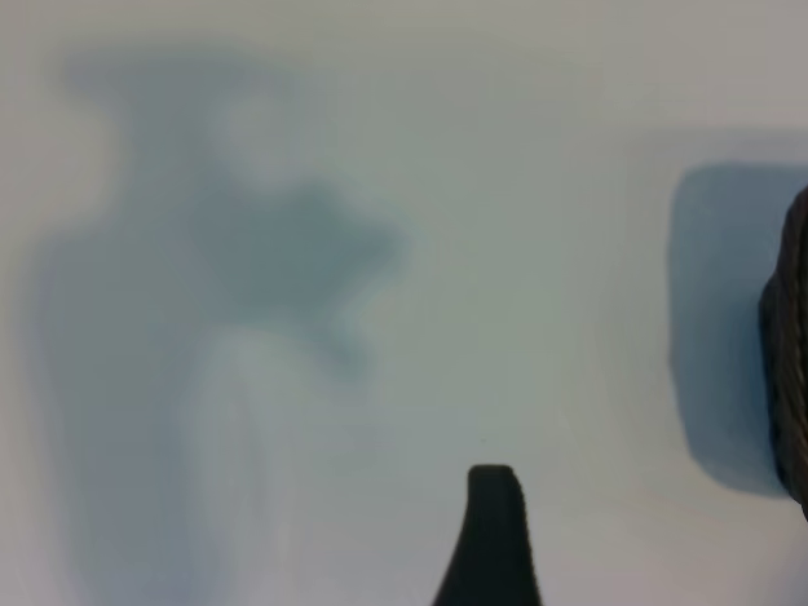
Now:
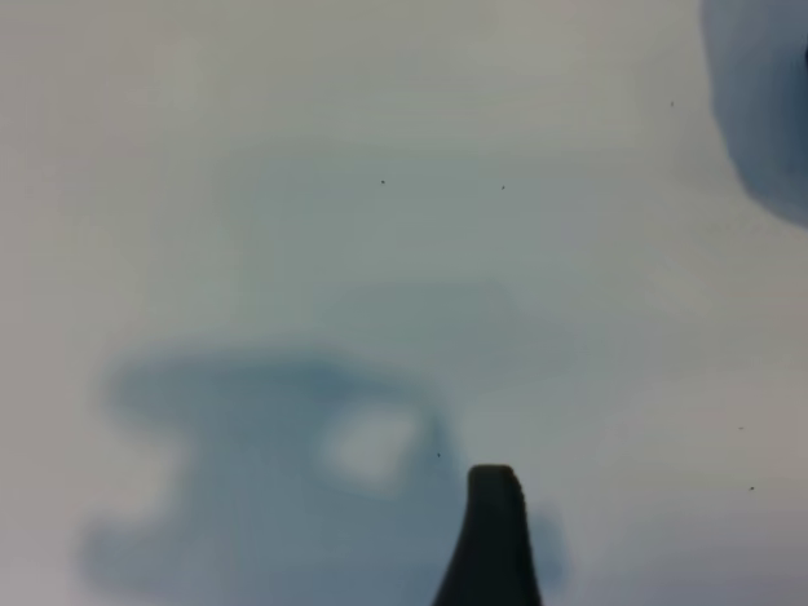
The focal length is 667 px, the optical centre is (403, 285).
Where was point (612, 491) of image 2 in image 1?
out of view
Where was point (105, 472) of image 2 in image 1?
out of view
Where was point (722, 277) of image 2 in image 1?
[638, 510]
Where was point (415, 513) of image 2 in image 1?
out of view
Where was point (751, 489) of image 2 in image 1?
out of view
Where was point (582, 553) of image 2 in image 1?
out of view
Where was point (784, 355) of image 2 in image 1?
[676, 582]
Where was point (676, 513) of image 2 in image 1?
out of view
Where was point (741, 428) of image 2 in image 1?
out of view
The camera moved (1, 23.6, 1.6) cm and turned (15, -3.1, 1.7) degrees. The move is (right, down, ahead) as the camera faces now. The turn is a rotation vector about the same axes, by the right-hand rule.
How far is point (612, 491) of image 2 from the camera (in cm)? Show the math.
Same point in image 1: out of view, so can't triangulate
Depth by eye: about 29.0 cm
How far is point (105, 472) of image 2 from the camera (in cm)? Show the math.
Same point in image 1: out of view, so can't triangulate
Depth by eye: about 28.8 cm
